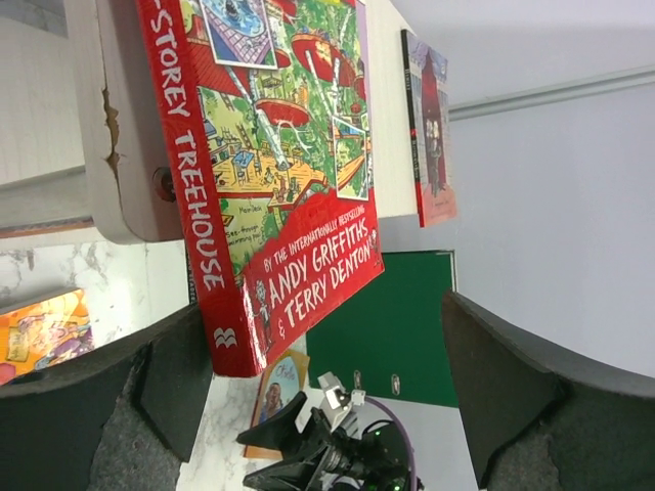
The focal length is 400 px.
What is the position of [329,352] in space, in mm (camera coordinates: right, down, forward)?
(-9, 220, 835)

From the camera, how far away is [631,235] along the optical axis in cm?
74.4

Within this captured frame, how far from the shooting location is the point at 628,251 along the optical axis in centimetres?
74.8

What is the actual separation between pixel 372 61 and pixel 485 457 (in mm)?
292

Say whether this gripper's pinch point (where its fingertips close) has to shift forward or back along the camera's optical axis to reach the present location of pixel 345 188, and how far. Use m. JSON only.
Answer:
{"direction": "forward", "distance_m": 0.041}

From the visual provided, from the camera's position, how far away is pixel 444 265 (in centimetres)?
70.8

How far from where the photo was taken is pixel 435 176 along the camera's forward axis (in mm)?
453

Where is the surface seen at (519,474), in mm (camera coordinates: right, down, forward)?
(39, 48, 83)

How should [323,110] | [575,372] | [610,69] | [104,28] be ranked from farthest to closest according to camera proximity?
[610,69]
[323,110]
[104,28]
[575,372]

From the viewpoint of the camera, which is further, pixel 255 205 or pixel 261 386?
pixel 261 386

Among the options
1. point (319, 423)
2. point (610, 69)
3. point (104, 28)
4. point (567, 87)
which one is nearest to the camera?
point (104, 28)

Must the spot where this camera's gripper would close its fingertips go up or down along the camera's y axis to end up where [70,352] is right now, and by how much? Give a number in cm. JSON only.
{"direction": "down", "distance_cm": 9.3}

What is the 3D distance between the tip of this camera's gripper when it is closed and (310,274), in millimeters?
13

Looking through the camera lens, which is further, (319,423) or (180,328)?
(319,423)

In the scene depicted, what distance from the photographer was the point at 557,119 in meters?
0.787

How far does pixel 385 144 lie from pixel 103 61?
0.244 meters

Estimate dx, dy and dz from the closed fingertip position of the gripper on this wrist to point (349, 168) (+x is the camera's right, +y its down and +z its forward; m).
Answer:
(0.010, -0.057, 0.046)

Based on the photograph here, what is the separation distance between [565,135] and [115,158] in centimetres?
86.5

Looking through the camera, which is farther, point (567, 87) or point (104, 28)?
point (567, 87)

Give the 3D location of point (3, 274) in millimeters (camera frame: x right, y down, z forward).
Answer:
(-320, 27, 385)

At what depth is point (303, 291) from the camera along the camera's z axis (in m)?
0.151

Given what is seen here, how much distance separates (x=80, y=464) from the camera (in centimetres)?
6.7

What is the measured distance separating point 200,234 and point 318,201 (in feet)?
0.199

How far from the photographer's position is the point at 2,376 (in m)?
0.364

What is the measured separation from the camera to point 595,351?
784 mm

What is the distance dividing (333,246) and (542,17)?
53.8 centimetres

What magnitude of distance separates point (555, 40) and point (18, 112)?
679 mm
